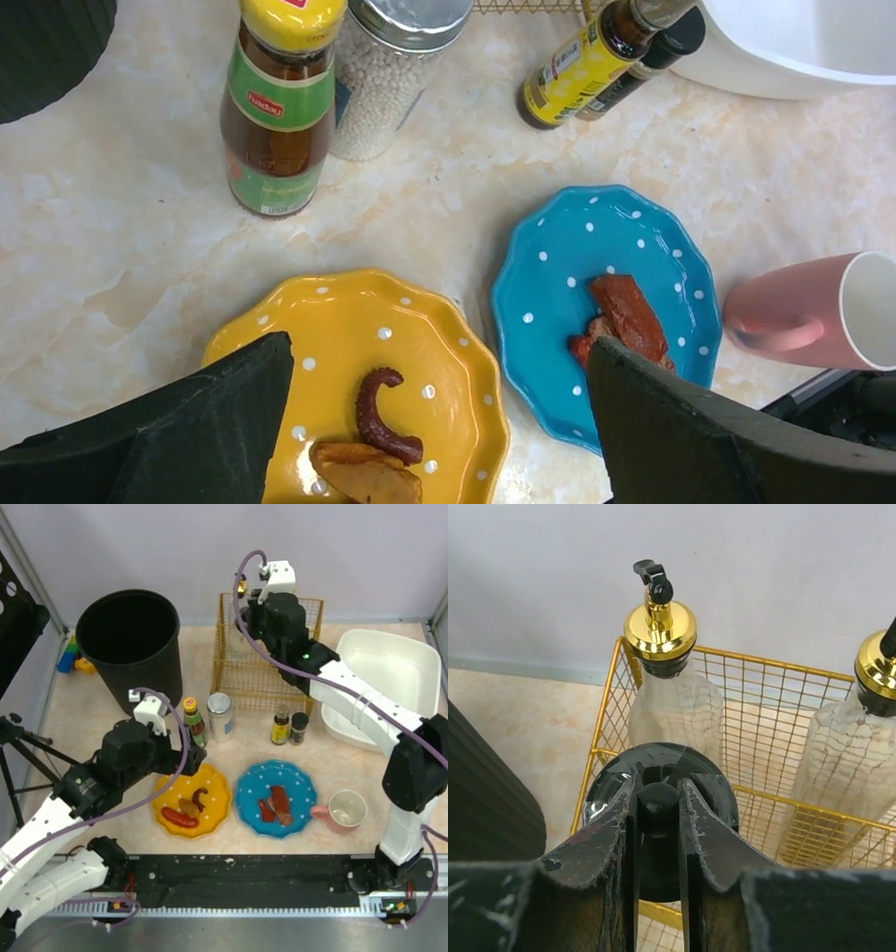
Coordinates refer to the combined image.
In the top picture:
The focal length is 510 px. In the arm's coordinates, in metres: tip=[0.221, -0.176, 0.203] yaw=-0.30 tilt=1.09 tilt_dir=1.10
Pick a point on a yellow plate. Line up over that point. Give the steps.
Yellow plate: at (314, 305)
Spot straight below the gripper: (341, 365)
Gap right in the image: about -0.019 m
Gap up in the image: about 0.036 m
Image right, in the arm's axes = (cos(yaw), sin(yaw)) = (cos(-0.30), sin(-0.30)) = (0.955, -0.296)
Image up, in the arm's axes = (-sin(yaw), cos(yaw)) = (0.296, 0.955)
Move = gap right * image right + gap up * image up = -0.019 * (0.955, -0.296) + 0.036 * (0.296, 0.955) = (-0.007, 0.040) m
Target = tip + move = (0.221, -0.176) + (-0.007, 0.040) = (0.214, -0.136) m
Distance to move = sqrt((-0.007)^2 + 0.040^2) = 0.041 m
Lined up before the move (within 0.02 m)? 0.041 >= 0.02, so no
